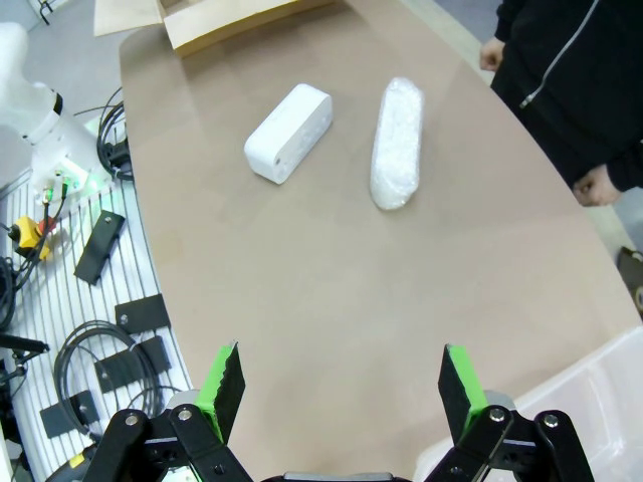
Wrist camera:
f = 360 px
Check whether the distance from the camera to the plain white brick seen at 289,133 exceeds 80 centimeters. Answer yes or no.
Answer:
No
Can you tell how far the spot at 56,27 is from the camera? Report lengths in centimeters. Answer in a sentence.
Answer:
Seen from the camera, the spot at 56,27 lies at a depth of 240.6 centimeters.
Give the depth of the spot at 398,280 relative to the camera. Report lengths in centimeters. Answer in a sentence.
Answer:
The camera sees the spot at 398,280 at a depth of 43.6 centimeters.
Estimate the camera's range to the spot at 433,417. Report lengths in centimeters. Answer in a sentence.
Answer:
From the viewpoint of this photo, the spot at 433,417 is 37.6 centimeters away.
